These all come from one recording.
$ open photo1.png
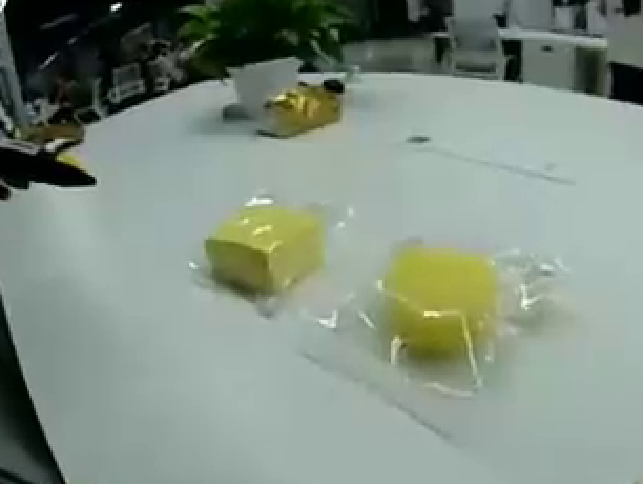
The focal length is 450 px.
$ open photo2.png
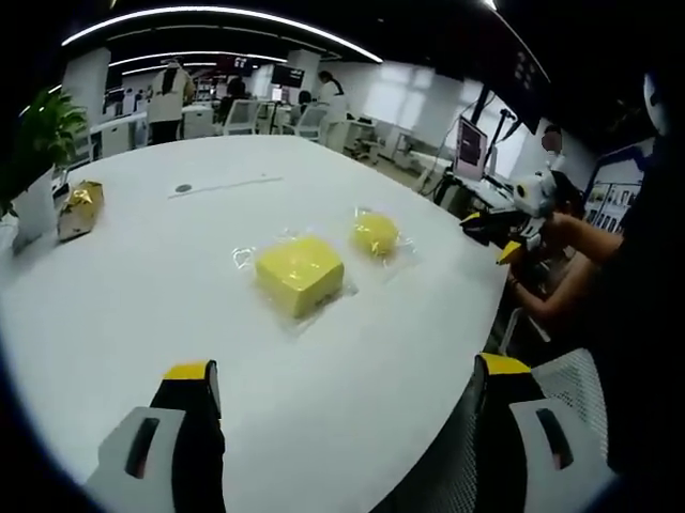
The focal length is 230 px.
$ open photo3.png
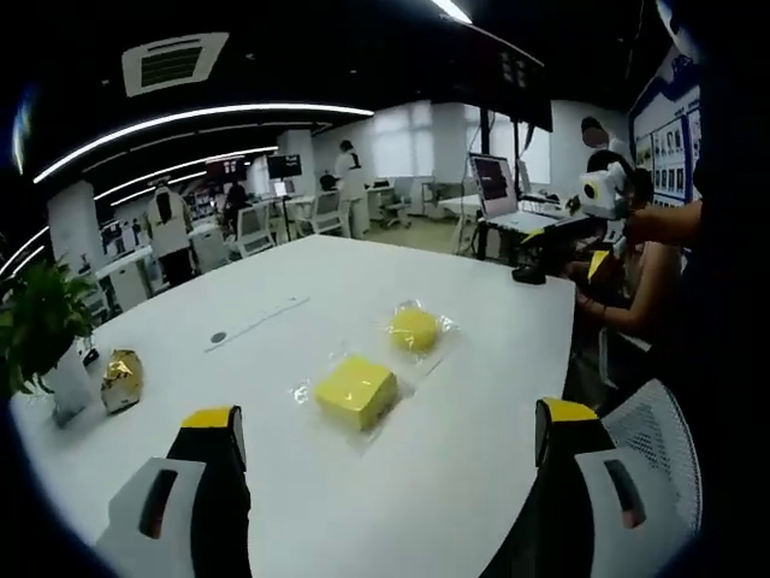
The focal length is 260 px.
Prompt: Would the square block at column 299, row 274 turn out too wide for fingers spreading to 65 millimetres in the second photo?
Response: Yes

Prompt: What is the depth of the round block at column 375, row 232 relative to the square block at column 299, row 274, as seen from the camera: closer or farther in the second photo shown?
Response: Farther

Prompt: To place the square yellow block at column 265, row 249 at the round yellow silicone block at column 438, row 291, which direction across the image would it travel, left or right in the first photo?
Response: Right

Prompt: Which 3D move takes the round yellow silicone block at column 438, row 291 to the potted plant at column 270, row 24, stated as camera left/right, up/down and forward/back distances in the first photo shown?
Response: Left by 231 millimetres, up by 550 millimetres, forward by 487 millimetres

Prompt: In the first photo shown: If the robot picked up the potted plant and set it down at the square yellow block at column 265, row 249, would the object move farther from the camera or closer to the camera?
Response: Closer

